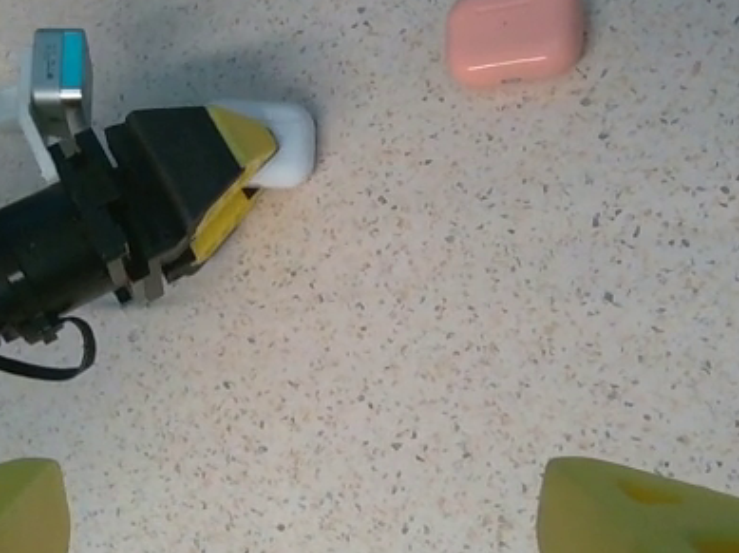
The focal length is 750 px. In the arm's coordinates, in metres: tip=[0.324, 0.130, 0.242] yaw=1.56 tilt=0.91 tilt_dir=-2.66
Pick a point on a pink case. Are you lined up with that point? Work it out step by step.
Pink case: pixel (511, 31)
Going straight down, the gripper lands at: (615, 465)
Gap right in the image ~ -0.015 m
Gap up in the image ~ 0.179 m
Image right, in the arm's axes = (cos(yaw), sin(yaw)) = (cos(1.56), sin(1.56)) = (0.011, 1.000)
Image up, in the arm's axes = (-sin(yaw), cos(yaw)) = (-1.000, 0.011)
Move = gap right * image right + gap up * image up = -0.015 * (0.011, 1.000) + 0.179 * (-1.000, 0.011) = (-0.179, -0.013) m
New position = tip + move = (0.324, 0.130) + (-0.179, -0.013) = (0.145, 0.117) m
Length of the move = sqrt((-0.179)**2 + (-0.013)**2) = 0.179 m
Lined up (within 0.02 m)? 0.179 >= 0.02, so no
